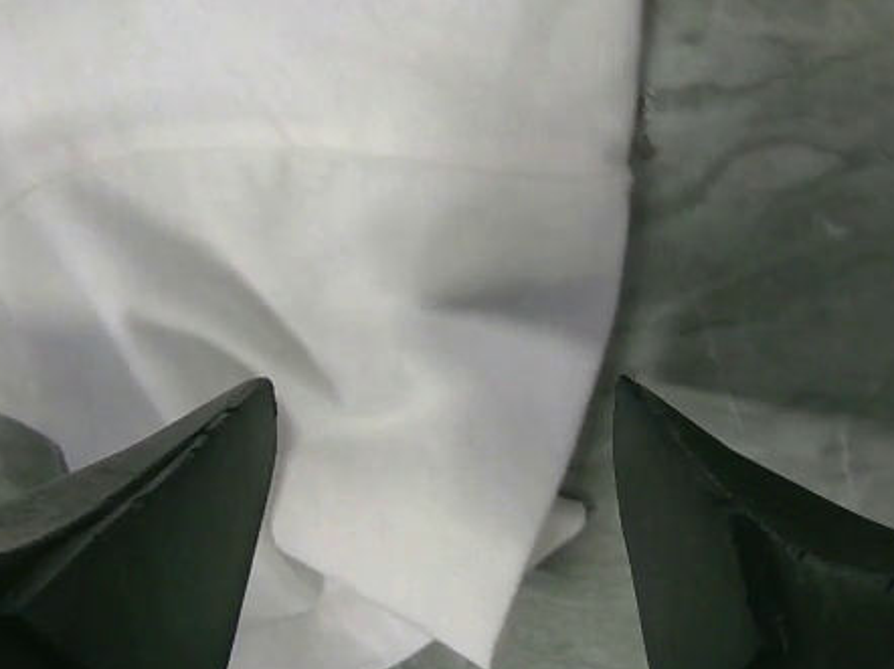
How much further along its pointing direction must the tool tip go to reach the level of the cloth at (191, 108)? Reply in plain English.
Answer: Around 5.8 centimeters to go.
Looking at the gripper, is the cloth at (191, 108) off to its left or its right? Reply in plain English.
Answer: Left, no doubt.
